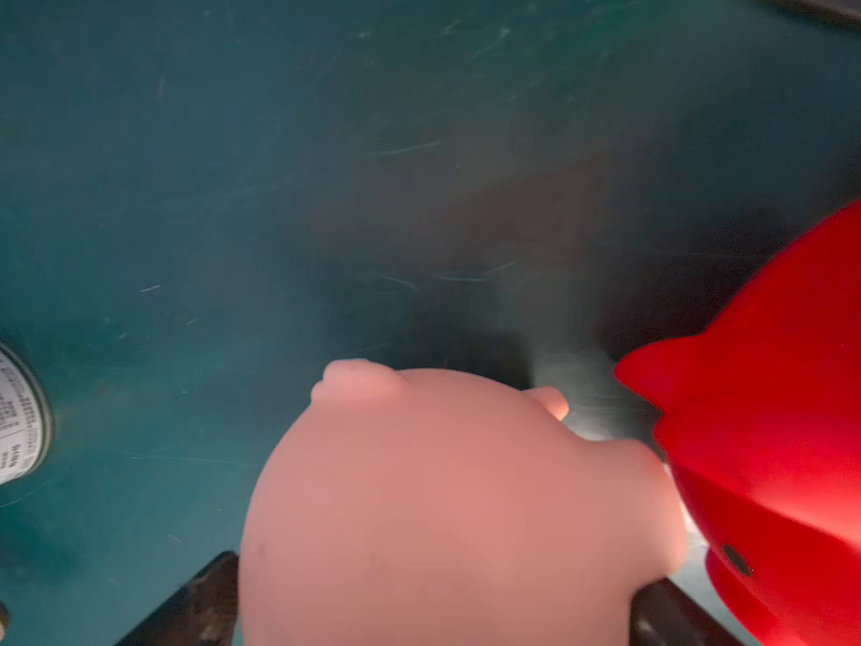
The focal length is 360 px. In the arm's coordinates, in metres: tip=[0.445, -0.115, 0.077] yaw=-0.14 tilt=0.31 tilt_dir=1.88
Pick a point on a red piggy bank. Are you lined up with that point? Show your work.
Red piggy bank: at (826, 366)
Where the gripper would land: (446, 428)
Gap right in the image ≈ 0.079 m
Gap up in the image ≈ 0.048 m
Image right, in the arm's axes = (cos(yaw), sin(yaw)) = (cos(-0.14), sin(-0.14)) = (0.990, -0.140)
Image up, in the arm's axes = (-sin(yaw), cos(yaw)) = (0.140, 0.990)
Move = gap right · image right + gap up · image up = 0.079 · (0.990, -0.140) + 0.048 · (0.140, 0.990) = (0.085, 0.036) m
Goal = tip + move = (0.445, -0.115) + (0.085, 0.036) = (0.530, -0.079) m
Length of the move = √(0.085² + 0.036²) = 0.092 m
Lined up (within 0.02 m)? 0.092 ≥ 0.02, so no
